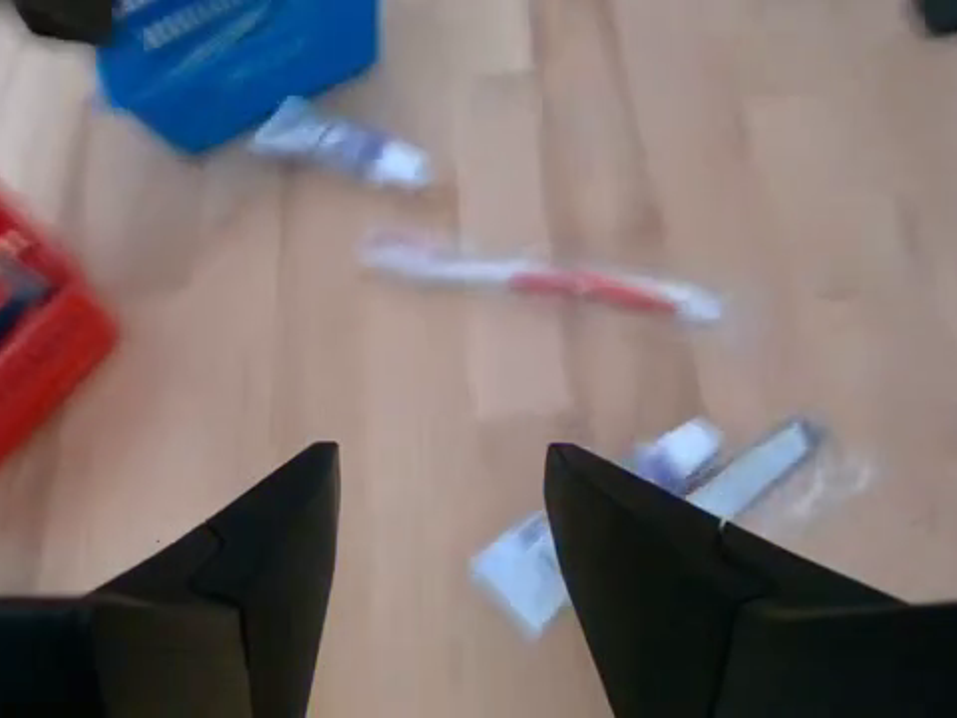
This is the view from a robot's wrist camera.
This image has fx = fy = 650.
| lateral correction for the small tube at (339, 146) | left |
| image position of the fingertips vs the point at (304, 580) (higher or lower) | higher |
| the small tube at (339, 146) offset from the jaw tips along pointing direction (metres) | 0.241 |
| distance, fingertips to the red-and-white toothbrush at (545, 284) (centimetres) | 19.7 |
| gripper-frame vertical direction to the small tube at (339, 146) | up |
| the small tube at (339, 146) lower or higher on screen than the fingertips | higher |
